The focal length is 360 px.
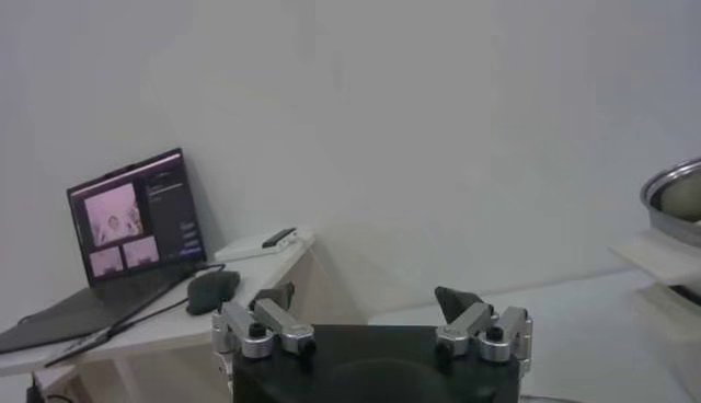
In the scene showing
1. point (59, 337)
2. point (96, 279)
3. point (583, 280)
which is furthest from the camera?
point (96, 279)

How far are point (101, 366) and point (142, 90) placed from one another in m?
0.71

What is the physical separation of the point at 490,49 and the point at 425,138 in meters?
0.18

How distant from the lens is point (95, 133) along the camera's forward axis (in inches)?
32.59

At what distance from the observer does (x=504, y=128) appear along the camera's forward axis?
24.39 inches

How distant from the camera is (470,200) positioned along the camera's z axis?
0.66 metres

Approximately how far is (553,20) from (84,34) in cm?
92.8

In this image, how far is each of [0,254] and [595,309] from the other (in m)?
1.43

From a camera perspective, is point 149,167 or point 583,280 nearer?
point 583,280

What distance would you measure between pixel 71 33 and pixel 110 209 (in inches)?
15.52

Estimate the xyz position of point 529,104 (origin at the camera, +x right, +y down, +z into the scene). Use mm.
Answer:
(298, -165, 601)

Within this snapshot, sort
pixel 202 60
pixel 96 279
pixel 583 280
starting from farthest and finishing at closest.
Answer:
pixel 96 279, pixel 202 60, pixel 583 280

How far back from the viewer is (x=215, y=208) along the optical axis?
0.80m

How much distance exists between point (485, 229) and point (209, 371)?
73.9cm

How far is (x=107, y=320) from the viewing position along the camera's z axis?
0.57 m

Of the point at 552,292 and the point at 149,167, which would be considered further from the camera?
the point at 149,167

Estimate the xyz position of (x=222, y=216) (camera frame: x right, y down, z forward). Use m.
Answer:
(-0.286, 0.029, 0.795)

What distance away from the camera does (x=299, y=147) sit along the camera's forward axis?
2.350ft

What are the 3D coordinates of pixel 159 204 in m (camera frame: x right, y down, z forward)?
(-0.431, 0.003, 0.800)

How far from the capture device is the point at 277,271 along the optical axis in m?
0.58

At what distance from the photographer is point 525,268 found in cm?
66.6

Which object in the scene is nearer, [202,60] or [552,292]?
[552,292]

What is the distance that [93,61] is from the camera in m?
0.79
